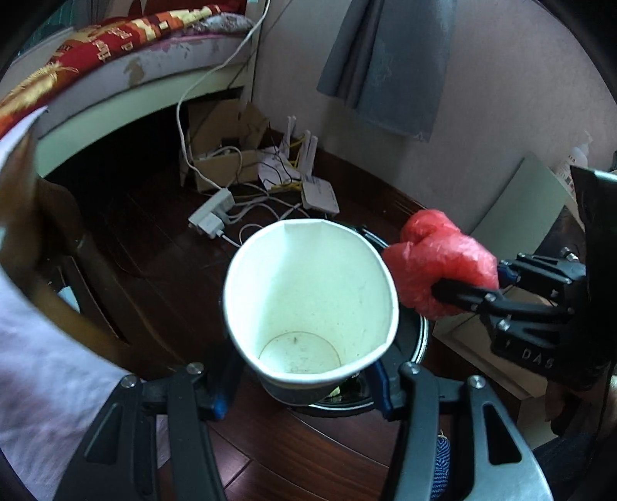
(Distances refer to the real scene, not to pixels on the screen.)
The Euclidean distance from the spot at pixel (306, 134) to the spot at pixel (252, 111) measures 22.7 centimetres.
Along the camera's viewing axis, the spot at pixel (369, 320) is 10.0 centimetres out.
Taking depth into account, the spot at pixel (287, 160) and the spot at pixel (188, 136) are 37.0 centimetres apart.
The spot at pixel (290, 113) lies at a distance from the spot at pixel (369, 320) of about 86.4 centimetres.
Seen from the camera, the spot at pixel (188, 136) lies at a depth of 67.6 centimetres.
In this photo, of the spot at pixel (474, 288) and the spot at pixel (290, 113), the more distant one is the spot at pixel (290, 113).
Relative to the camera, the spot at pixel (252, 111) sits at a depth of 67.9 centimetres.
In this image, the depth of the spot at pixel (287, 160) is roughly 77.4 centimetres.
